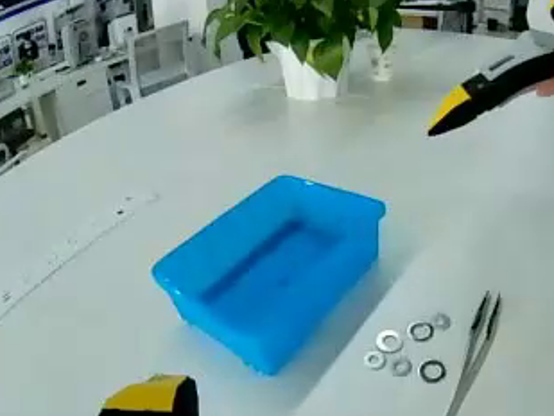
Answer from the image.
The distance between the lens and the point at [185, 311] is 27.6 cm.
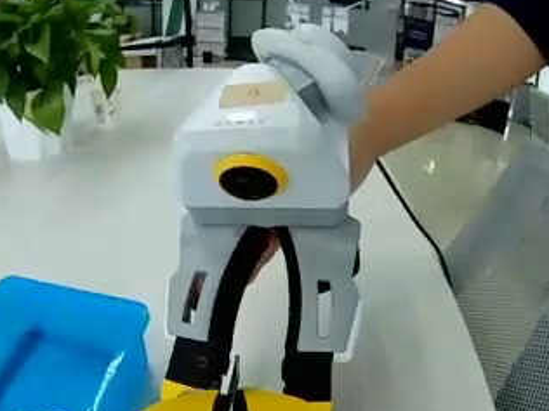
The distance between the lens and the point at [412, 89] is 23.1 cm.
